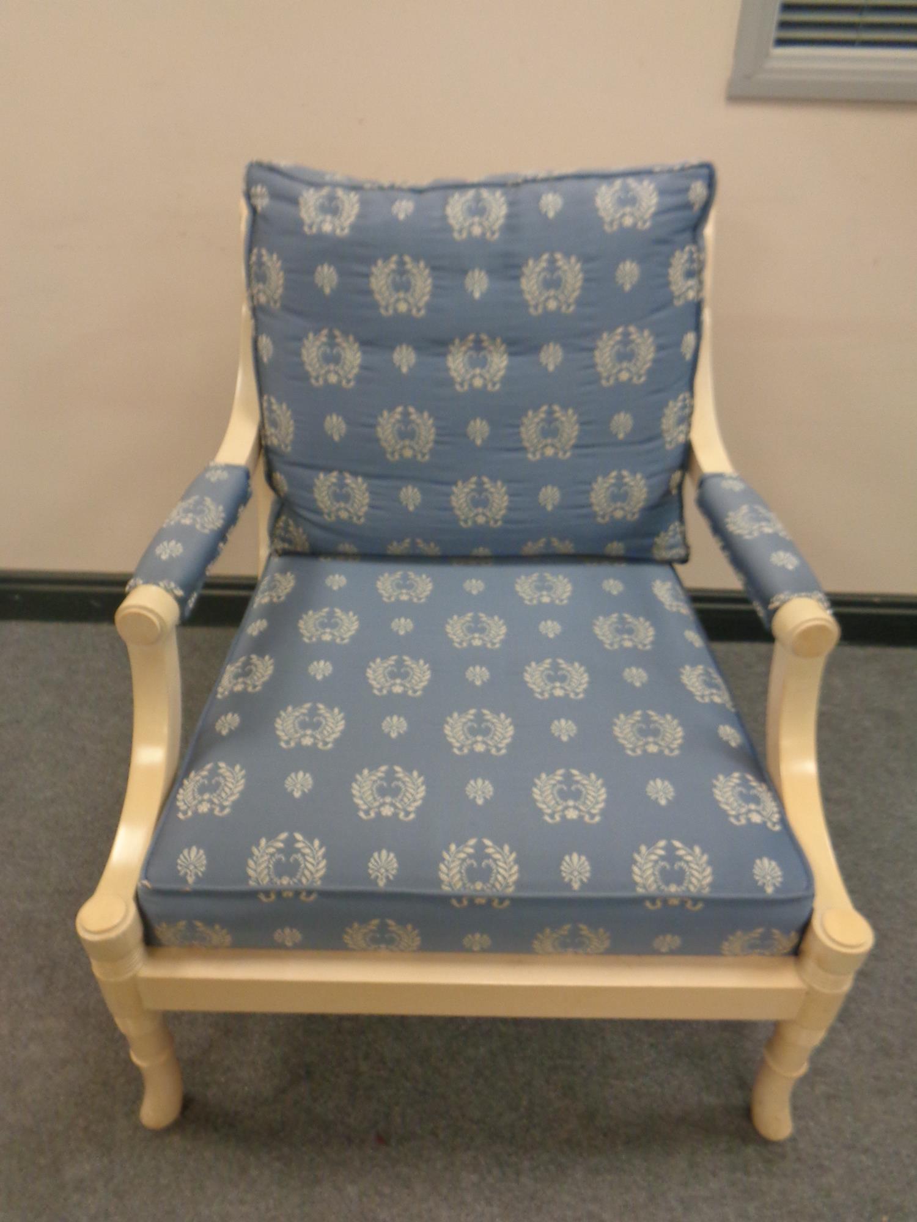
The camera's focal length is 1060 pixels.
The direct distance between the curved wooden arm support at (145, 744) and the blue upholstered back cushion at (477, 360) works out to two feet.
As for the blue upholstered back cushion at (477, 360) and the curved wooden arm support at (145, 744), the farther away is the blue upholstered back cushion.
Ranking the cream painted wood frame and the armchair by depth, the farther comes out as the armchair.
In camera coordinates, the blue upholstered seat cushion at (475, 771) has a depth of three feet.
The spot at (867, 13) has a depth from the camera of four feet.
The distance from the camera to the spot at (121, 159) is five feet.
